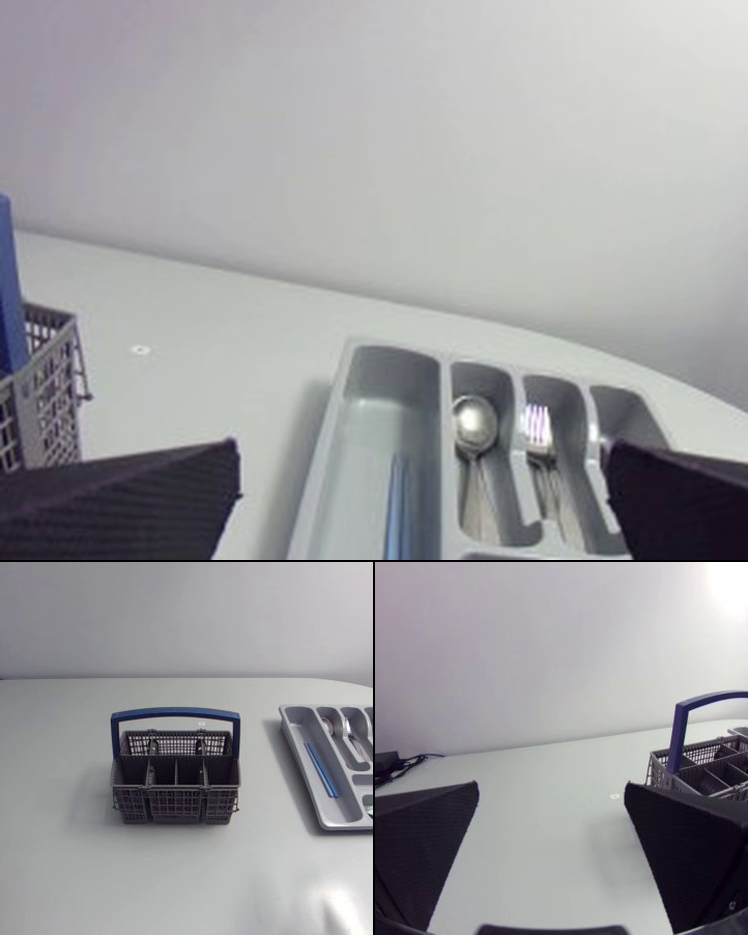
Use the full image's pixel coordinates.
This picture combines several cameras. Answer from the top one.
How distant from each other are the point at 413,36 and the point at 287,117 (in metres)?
0.19

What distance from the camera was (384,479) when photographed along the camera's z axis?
1.437 feet

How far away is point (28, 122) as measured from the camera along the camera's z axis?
77.6cm

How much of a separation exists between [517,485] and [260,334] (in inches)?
13.22

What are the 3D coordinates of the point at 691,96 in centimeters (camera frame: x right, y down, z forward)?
(41.7, -25.1, 69.6)

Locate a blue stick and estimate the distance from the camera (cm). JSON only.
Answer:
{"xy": [392, 537], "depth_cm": 37.2}

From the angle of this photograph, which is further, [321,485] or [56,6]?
[56,6]

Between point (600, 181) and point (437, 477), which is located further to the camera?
point (600, 181)

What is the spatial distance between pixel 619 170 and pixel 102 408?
667 mm

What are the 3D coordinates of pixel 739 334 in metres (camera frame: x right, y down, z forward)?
(0.554, 0.080, 0.794)

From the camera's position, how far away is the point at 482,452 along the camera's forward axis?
1.569 feet

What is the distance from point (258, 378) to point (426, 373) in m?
0.16

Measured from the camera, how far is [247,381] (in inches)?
21.36

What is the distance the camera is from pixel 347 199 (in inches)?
30.78

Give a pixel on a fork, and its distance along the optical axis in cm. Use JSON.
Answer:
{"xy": [540, 431], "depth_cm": 50.9}

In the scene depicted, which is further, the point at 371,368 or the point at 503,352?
the point at 503,352

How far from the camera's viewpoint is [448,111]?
2.411ft

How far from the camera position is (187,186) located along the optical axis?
791 millimetres

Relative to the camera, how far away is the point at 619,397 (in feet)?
1.72
